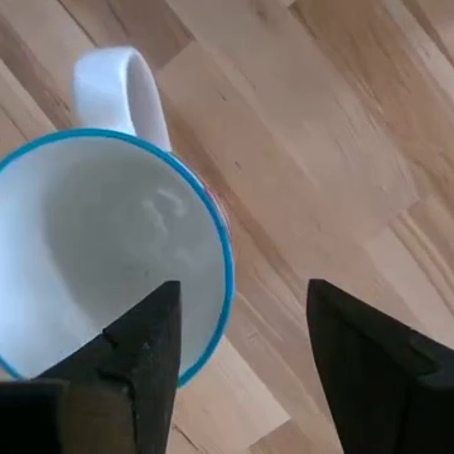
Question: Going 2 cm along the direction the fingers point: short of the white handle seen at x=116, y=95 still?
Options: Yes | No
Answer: Yes

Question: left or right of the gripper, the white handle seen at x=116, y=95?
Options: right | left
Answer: left

